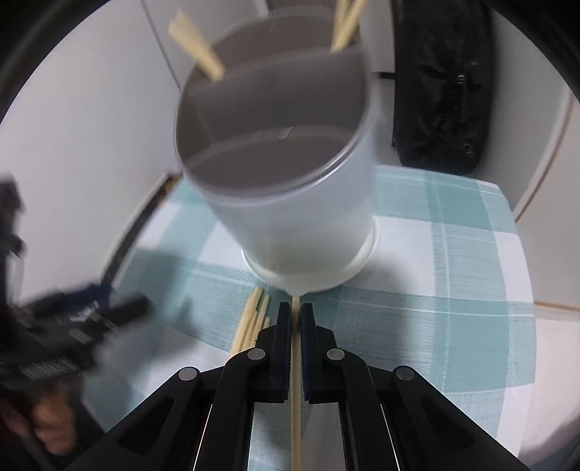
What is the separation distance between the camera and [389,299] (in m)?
0.147

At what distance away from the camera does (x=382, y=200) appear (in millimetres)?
198

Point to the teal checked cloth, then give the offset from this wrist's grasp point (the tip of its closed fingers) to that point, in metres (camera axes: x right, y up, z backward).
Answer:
[453,254], offset (0.129, 0.034, -0.024)

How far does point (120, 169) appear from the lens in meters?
0.751

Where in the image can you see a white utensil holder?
(290,203)

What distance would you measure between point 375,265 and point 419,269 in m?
0.037

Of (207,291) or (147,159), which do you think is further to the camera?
(147,159)

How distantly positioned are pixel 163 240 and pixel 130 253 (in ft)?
0.193

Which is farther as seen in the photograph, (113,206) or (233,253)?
(113,206)

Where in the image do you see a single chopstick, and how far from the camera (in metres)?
[295, 399], 0.105 metres

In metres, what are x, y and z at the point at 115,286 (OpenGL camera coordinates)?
(-0.220, -0.042, -0.201)

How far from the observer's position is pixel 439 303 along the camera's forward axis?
0.445ft

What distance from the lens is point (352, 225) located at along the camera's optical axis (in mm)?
128

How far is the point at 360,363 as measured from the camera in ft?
0.231

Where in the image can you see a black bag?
[442, 83]

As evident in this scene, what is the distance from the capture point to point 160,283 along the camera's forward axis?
19.1cm

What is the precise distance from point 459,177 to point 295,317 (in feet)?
0.769

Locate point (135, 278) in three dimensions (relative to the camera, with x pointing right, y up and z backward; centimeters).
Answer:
(-18.0, -3.0, -20.1)

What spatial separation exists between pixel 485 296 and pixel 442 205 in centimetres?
9.8

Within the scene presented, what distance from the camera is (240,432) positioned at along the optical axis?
0.139ft

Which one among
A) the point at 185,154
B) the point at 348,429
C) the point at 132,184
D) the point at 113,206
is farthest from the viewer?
the point at 132,184
